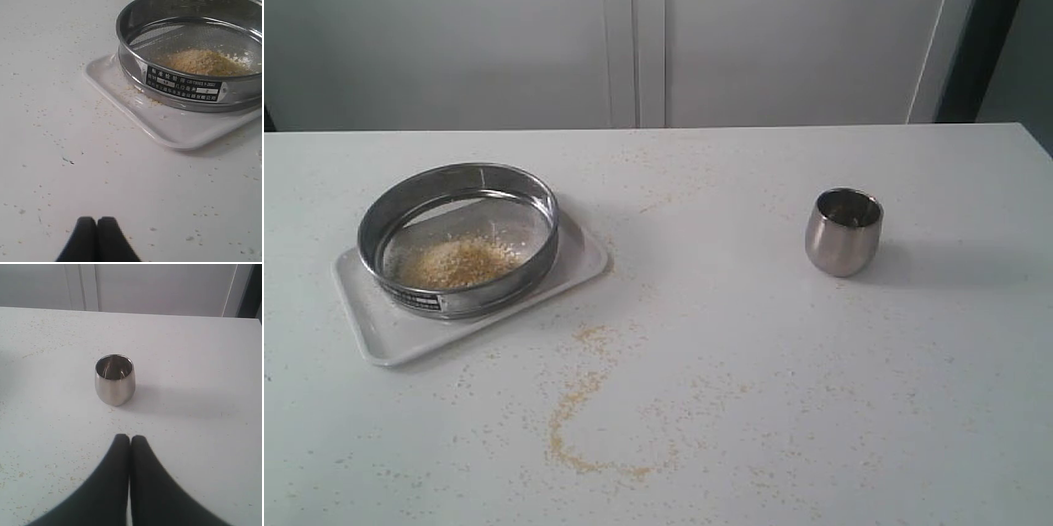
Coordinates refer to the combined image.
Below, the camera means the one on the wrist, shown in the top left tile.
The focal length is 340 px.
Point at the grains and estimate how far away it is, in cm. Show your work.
Location: (204, 62)
Edge pixels: (158, 58), (243, 65)
Size in the image = sqrt((243 - 158)**2 + (65 - 58)**2) = 85 px
Actual size ~ 9.9 cm
Distance from the camera = focal length * actual size / size in the image = 340 * 9.9 / 85 = 39.6 cm
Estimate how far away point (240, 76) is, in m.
0.322
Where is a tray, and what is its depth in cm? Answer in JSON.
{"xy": [182, 127], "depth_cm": 34.4}
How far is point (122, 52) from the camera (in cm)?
38.5
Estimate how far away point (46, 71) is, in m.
0.434
